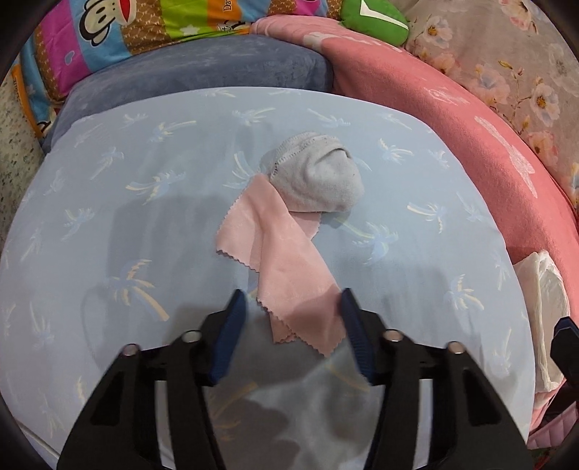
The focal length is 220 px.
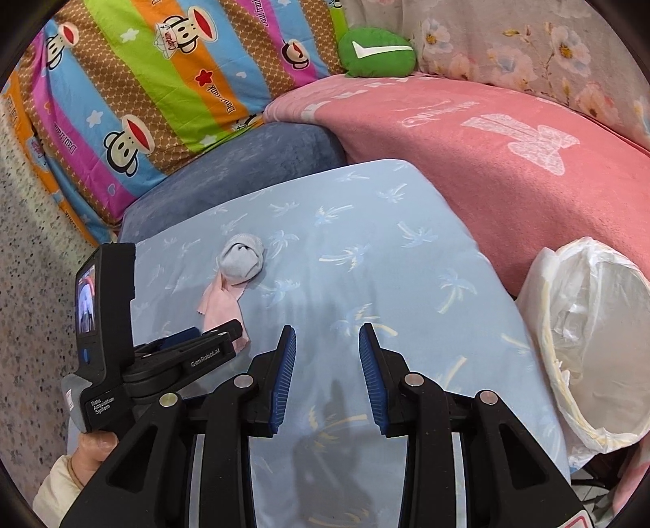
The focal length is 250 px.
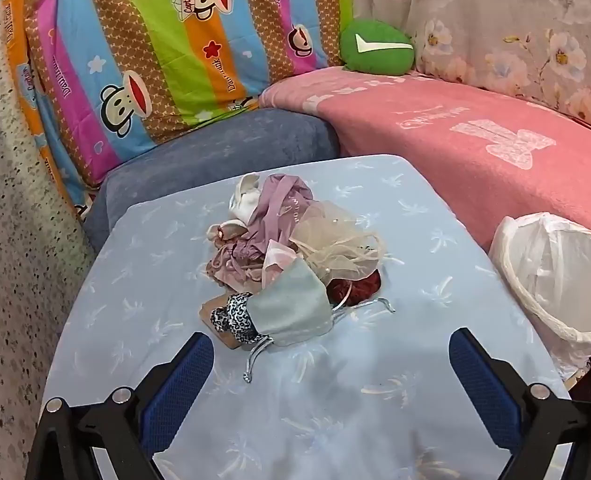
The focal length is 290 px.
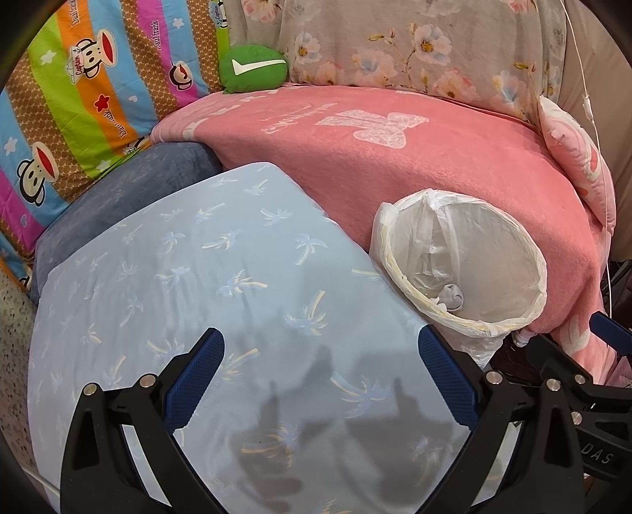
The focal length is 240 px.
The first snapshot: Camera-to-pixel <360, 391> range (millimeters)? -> 104 millimeters from the camera.
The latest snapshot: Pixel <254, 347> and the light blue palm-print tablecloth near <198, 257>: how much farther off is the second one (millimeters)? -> Depth difference is 84 millimeters.
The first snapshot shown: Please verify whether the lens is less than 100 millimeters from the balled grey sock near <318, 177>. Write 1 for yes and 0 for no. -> 0
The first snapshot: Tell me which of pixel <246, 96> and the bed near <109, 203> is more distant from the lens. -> The more distant is pixel <246, 96>.
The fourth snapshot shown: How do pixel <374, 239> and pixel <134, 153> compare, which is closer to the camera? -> The nearer one is pixel <374, 239>.
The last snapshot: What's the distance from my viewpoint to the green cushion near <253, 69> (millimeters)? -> About 890 millimeters.
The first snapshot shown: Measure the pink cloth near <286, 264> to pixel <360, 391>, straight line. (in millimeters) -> Around 90 millimeters.
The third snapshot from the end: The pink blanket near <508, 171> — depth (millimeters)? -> Close to 272 millimeters.
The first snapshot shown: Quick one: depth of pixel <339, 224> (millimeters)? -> Looks like 159 millimeters.
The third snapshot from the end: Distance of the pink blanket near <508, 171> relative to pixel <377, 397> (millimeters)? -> They're about 365 millimeters apart.
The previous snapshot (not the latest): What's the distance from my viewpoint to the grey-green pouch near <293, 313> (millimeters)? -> I'd say 267 millimeters.
